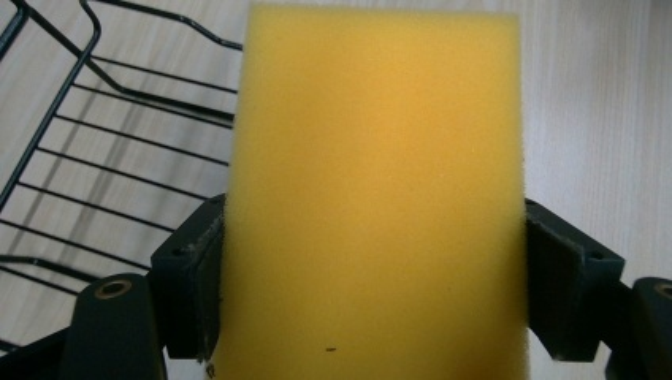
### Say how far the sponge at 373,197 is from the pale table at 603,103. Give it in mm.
194 millimeters

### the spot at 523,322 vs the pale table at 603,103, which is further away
the pale table at 603,103

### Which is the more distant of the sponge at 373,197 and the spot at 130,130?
the spot at 130,130

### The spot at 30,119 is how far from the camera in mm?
203 millimeters

